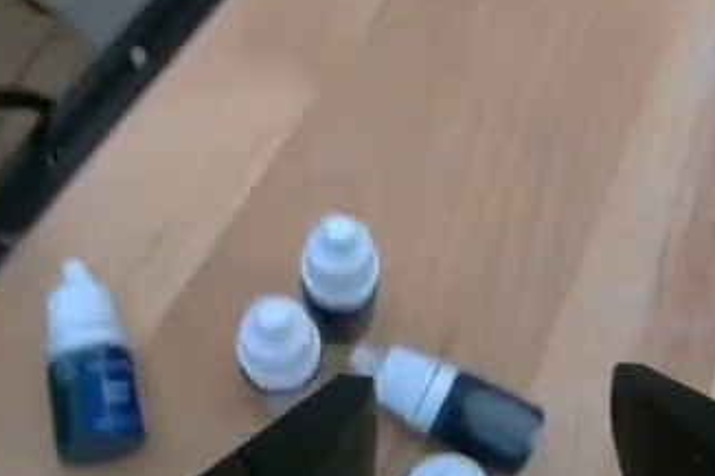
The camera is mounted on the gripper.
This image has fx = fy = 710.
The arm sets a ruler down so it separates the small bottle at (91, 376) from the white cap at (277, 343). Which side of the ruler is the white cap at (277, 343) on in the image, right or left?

right

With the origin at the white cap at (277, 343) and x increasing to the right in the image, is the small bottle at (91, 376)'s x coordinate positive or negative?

negative

